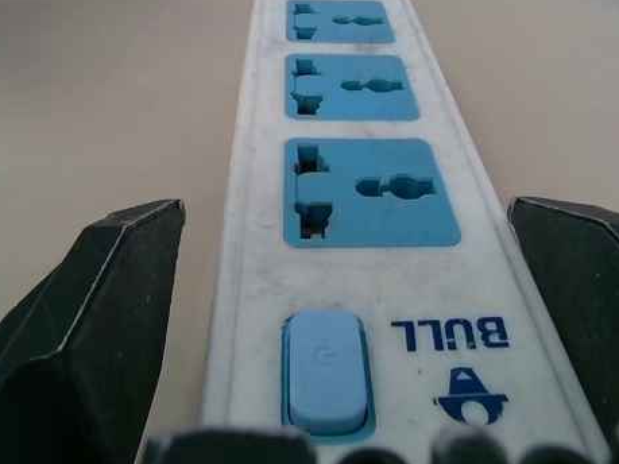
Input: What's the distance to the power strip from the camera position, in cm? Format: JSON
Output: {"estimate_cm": 8.1}
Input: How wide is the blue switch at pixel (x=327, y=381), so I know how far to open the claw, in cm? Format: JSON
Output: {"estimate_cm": 1.1}
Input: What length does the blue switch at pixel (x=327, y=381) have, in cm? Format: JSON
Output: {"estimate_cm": 1.7}
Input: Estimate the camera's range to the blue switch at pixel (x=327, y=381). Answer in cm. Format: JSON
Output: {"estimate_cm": 7.1}
